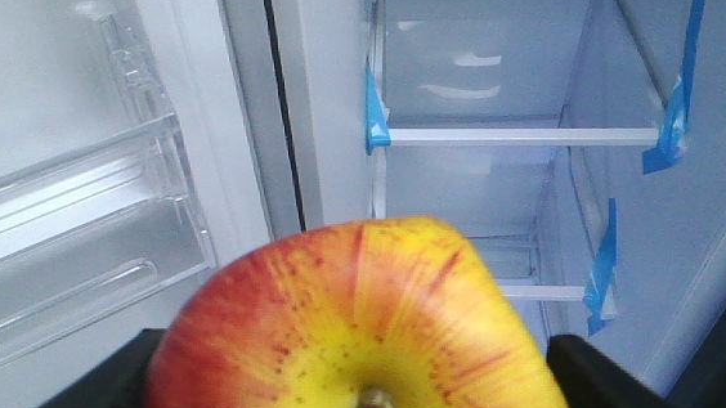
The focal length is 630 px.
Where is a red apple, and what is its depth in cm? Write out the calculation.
Position in the image: (339, 368)
Edges: (148, 382), (555, 382)
Span in pixels = 555 - 148 = 407 px
Physical span ≈ 6.0 cm
Distance = focal length × physical span / span in pixels = 630 × 6.0 / 407 = 9.3 cm
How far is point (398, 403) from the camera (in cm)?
9.4
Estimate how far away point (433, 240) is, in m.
0.102
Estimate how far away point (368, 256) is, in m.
0.097
